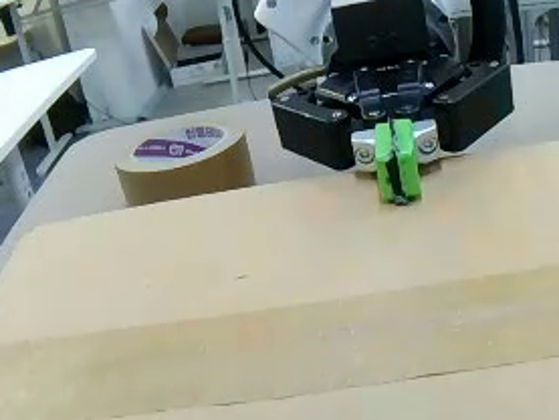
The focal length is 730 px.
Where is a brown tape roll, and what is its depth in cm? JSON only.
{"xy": [182, 164], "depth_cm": 53.2}
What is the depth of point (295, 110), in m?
0.354
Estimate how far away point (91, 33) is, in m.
3.340
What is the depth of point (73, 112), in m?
3.793
